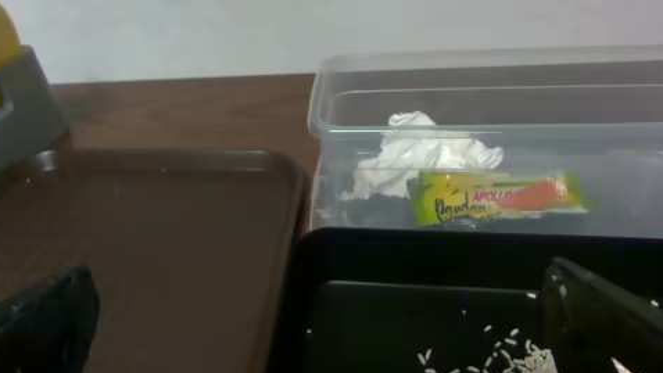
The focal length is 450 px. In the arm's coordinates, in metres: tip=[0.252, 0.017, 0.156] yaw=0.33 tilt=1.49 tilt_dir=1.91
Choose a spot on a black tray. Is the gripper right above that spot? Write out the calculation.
Black tray: pixel (398, 293)
Going straight down, the gripper lands: below the image
Error right in the image ≈ 0.044 m
Error up in the image ≈ 0.143 m
Image right, in the arm's axes = (cos(yaw), sin(yaw)) = (cos(0.33), sin(0.33)) = (0.946, 0.324)
Image up, in the arm's axes = (-sin(yaw), cos(yaw)) = (-0.324, 0.946)
Move = error right · image right + error up · image up = 0.044 · (0.946, 0.324) + 0.143 · (-0.324, 0.946) = (-0.005, 0.150) m
Goal = tip + move = (0.252, 0.017) + (-0.005, 0.150) = (0.247, 0.167) m
Distance to move = √((-0.005)² + 0.150²) = 0.150 m
Lined up (within 0.02 m)? 0.150 ≥ 0.02, so no
